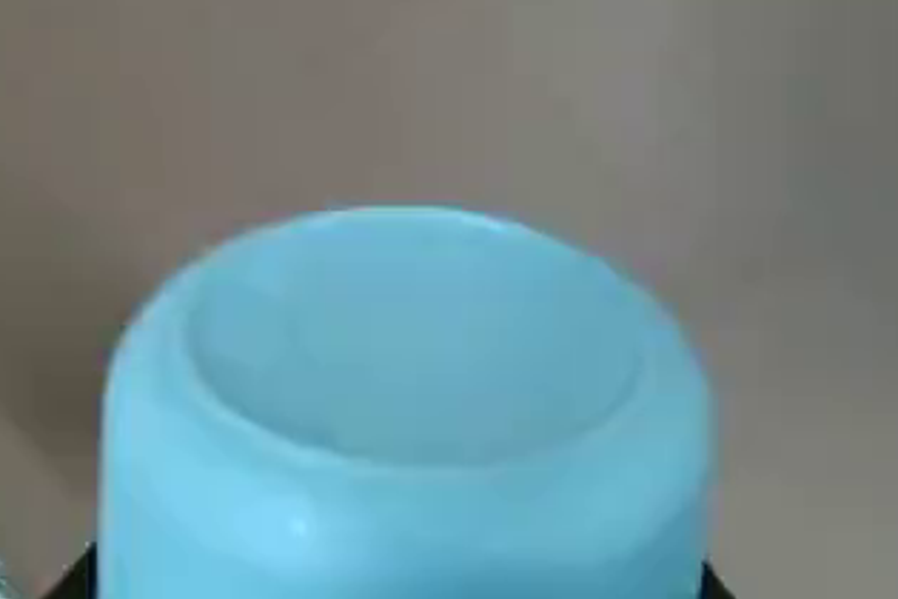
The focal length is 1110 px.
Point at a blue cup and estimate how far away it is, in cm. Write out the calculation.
Location: (409, 449)
Opposite edges: (101, 529), (705, 529)
Apparent size = 705 - 101 = 604 px
True size ≈ 5.5 cm
Depth = focal length × true size / apparent size = 1110 × 5.5 / 604 = 10.1 cm
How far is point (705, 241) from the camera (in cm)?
46.6
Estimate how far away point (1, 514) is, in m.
0.600
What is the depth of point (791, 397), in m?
0.512
